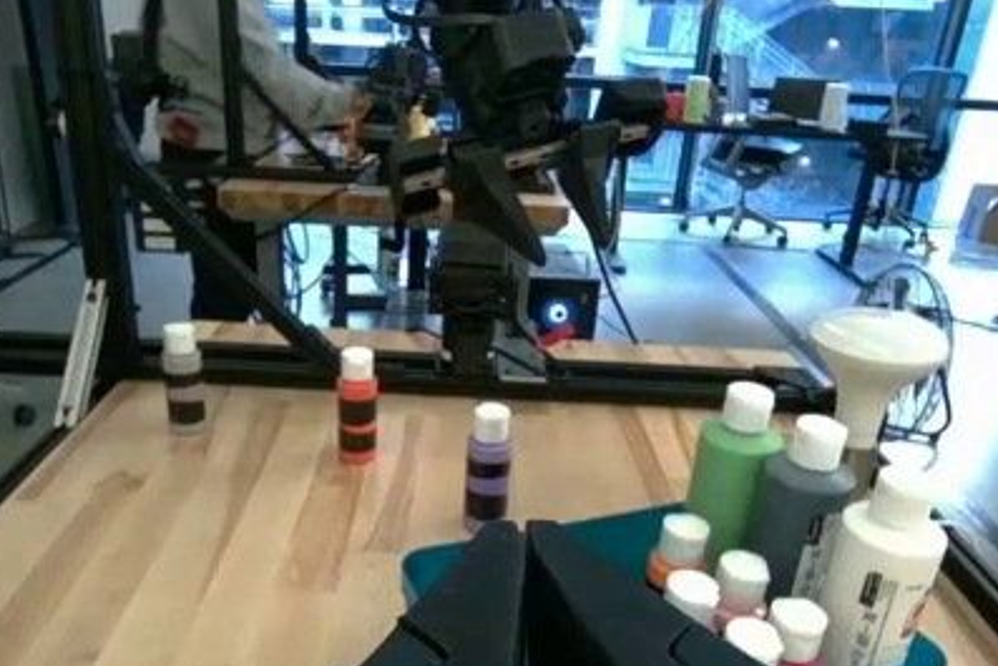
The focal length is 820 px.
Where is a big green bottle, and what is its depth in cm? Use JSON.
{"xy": [742, 441], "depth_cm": 48.1}
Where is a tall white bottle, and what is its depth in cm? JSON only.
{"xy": [893, 539], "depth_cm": 39.4}
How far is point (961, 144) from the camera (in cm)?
429.0
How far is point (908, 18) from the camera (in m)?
4.042
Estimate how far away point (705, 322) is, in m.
3.310
